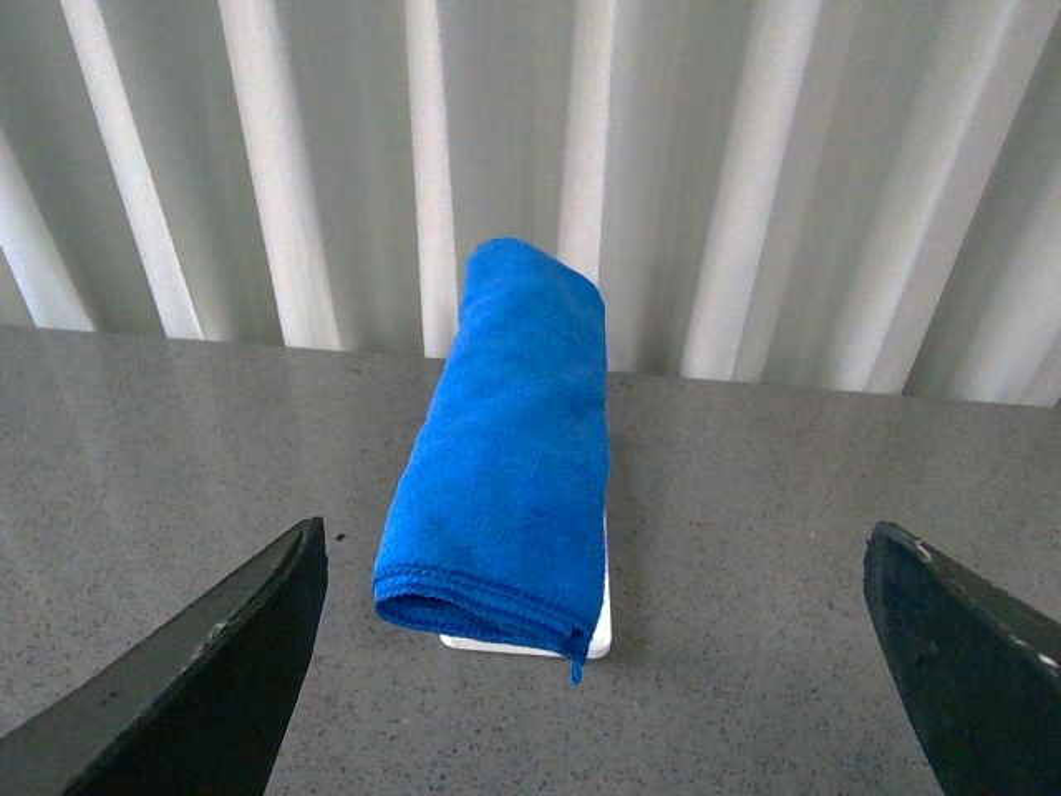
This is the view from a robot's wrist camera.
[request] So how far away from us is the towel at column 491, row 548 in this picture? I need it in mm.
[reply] 276 mm
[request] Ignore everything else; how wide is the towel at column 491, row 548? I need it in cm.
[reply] 9.8 cm
